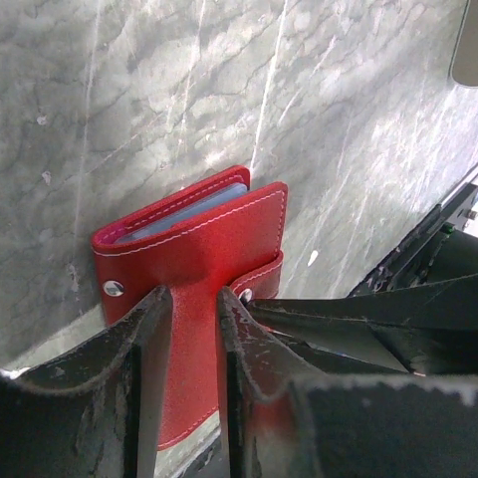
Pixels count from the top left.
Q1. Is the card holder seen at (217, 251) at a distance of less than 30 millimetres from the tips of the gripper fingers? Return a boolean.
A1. True

